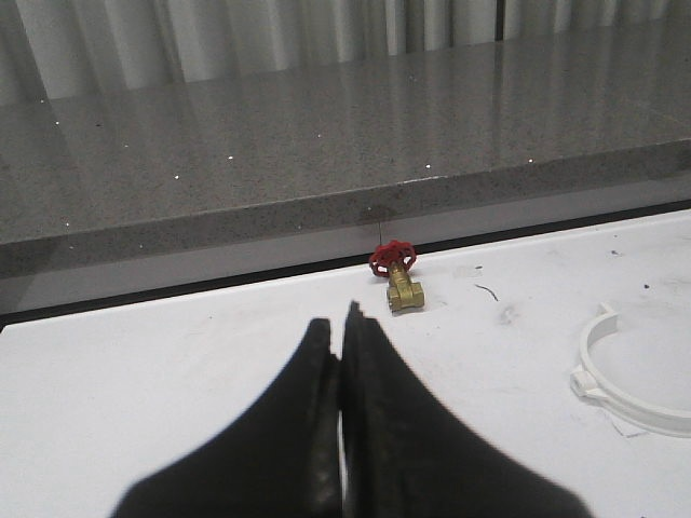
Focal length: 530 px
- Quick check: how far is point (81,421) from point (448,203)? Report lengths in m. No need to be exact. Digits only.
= 0.42
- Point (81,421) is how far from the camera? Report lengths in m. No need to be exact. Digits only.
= 0.45
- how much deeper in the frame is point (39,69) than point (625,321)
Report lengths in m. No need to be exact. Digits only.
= 0.56
